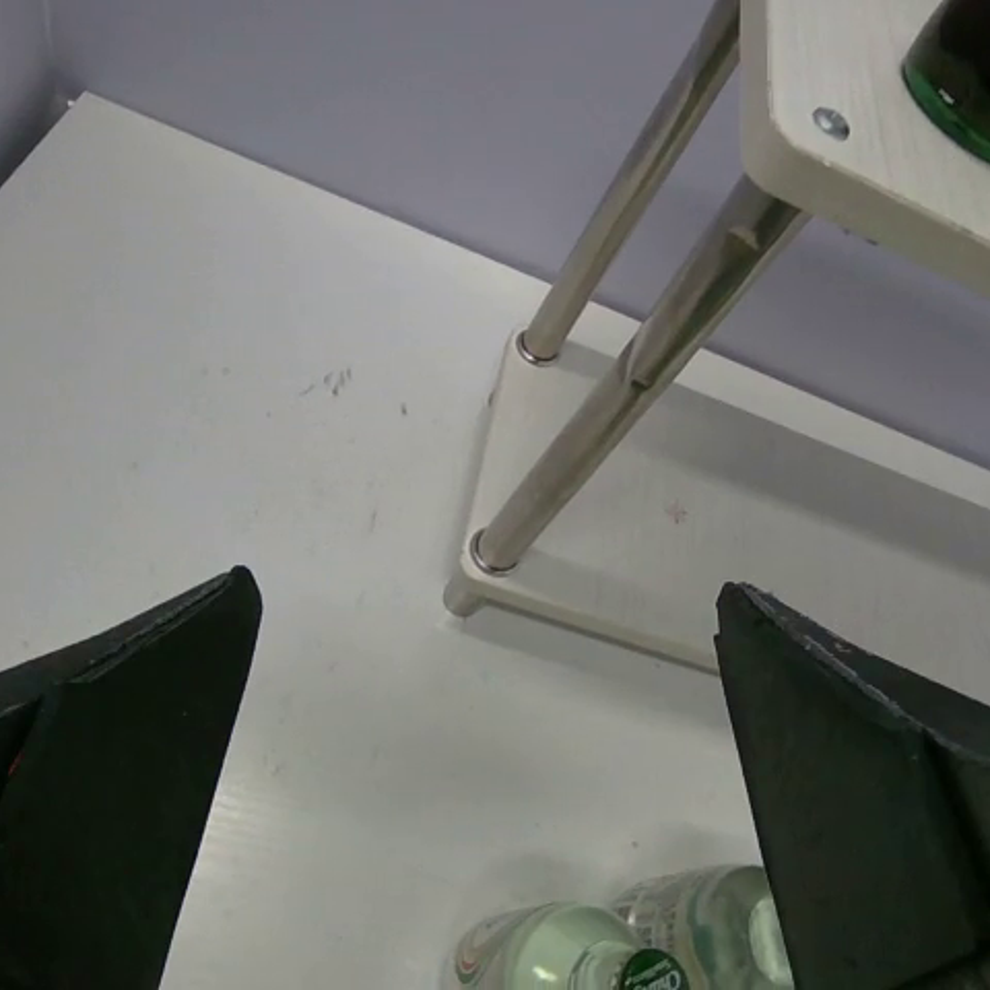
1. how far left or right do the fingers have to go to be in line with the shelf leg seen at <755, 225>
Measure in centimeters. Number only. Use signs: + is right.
7.8
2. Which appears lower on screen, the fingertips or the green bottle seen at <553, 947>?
the green bottle seen at <553, 947>
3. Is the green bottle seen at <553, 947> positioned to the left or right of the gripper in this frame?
right
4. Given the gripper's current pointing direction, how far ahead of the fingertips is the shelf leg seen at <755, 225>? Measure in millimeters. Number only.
145
